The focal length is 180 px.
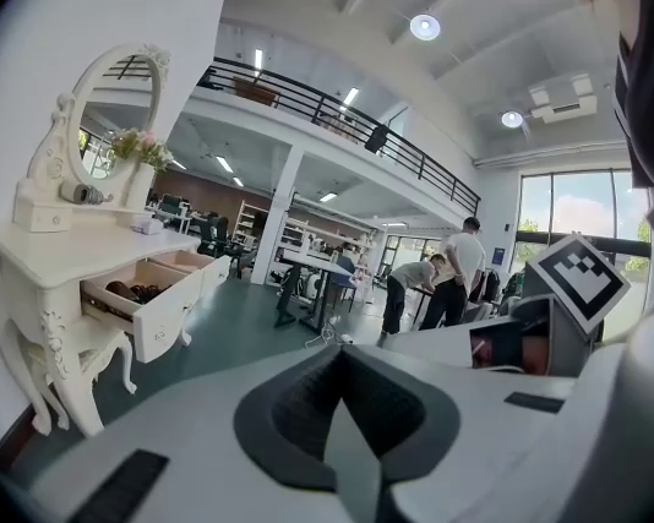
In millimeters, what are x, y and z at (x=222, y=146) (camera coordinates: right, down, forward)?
(-2532, -2675, 3593)

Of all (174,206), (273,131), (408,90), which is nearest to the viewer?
(273,131)

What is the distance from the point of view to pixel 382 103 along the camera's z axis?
3.636m

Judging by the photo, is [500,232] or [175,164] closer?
[500,232]

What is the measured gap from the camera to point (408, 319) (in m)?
3.286

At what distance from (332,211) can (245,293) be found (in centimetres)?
196.0

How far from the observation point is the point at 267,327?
68.28 inches

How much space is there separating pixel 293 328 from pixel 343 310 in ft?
4.092

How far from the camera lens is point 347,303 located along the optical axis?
3314mm

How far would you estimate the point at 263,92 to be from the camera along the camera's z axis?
2.491 m

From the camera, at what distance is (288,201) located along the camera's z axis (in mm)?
2803

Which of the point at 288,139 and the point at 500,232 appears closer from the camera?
the point at 288,139

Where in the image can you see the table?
(53, 260)

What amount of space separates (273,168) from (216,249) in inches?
93.36

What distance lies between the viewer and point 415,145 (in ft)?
11.611

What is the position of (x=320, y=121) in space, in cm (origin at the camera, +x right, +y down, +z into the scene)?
(-15.8, -255.9, 284.8)

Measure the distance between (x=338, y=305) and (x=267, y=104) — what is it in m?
3.785

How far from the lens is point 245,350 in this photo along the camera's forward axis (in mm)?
1291
